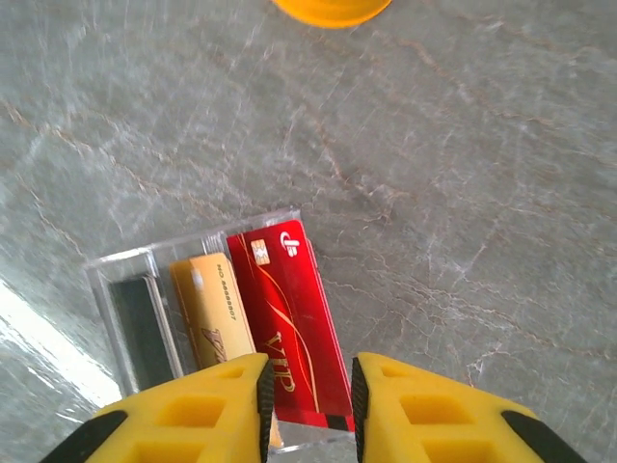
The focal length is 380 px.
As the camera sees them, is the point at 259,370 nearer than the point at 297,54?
Yes

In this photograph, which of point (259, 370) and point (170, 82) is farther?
point (170, 82)

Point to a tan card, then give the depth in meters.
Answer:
(214, 313), 0.171 meters

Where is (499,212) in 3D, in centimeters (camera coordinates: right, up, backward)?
(11.6, 1.0, -23.3)

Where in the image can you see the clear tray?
(183, 241)

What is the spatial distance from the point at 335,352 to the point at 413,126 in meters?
0.14

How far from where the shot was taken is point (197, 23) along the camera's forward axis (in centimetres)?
21.3

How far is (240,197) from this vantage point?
0.22m

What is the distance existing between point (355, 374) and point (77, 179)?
195 millimetres

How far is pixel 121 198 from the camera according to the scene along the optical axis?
211 mm

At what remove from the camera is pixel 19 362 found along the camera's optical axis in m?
0.21

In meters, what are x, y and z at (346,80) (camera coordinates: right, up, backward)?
(0.020, 0.087, -0.222)

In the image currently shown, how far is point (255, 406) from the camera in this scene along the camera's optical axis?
71mm

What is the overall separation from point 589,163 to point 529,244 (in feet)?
0.21

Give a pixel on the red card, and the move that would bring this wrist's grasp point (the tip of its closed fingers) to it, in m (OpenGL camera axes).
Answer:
(289,309), offset (-0.010, 0.000, -0.071)

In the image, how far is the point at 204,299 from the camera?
0.17 metres

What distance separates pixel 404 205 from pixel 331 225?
46 millimetres

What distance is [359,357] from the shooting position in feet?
0.28

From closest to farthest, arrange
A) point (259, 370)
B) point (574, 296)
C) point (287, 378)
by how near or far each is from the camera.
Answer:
point (259, 370)
point (287, 378)
point (574, 296)

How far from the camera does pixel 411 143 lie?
226 mm
